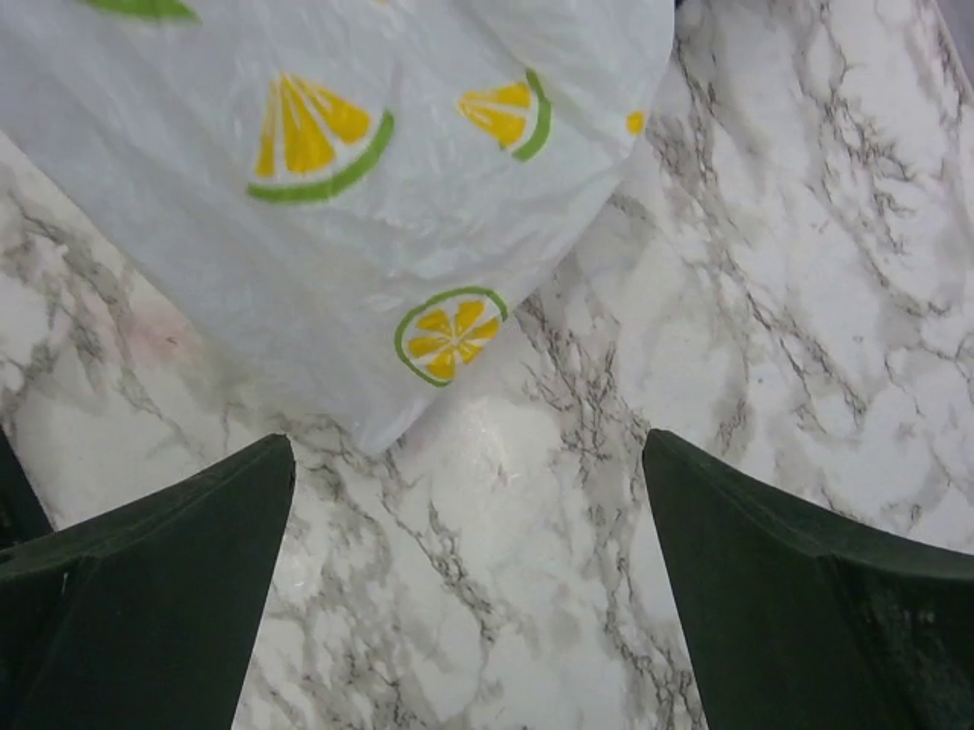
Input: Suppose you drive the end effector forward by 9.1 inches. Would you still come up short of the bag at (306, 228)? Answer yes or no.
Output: no
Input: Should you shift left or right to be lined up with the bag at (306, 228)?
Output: left
